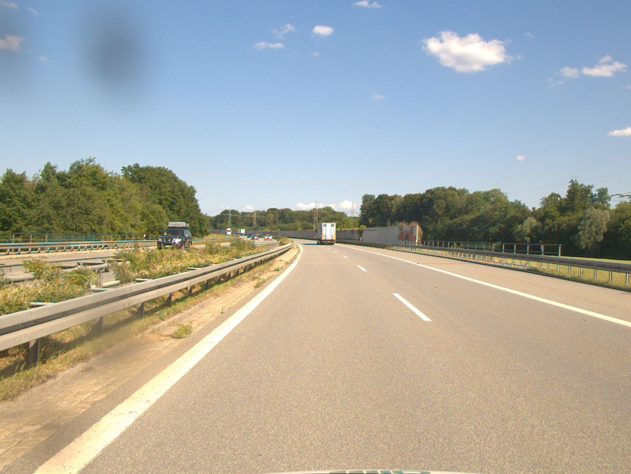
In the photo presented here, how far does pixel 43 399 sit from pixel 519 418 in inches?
178

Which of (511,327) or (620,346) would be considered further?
(511,327)

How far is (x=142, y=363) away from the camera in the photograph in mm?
7959

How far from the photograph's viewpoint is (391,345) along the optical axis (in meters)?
9.14

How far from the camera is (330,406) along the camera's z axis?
581 centimetres

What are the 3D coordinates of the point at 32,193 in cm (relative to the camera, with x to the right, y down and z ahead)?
(-3478, -513, 8016)

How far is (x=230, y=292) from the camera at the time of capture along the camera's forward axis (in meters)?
18.0

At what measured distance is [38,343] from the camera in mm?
7179

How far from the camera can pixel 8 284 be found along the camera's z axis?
763 centimetres

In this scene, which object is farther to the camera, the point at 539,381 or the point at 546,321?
the point at 546,321

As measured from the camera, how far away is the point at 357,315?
1260 centimetres

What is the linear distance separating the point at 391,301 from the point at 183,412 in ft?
33.4

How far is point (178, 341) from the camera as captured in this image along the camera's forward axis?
9.51 meters

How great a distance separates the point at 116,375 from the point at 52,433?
2129mm

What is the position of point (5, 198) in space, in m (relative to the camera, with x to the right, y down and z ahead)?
(-34.96, -4.09, 73.74)

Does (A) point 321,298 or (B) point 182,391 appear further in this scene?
(A) point 321,298

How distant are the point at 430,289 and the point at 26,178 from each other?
65843mm

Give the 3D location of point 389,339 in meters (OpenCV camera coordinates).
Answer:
(1.11, 1.48, 9.63)

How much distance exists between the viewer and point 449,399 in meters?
6.05

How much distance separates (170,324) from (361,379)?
5.59m

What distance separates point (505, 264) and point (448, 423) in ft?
98.1

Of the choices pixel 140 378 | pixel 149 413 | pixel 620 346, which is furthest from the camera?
pixel 620 346

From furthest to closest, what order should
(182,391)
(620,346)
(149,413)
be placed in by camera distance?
(620,346), (182,391), (149,413)
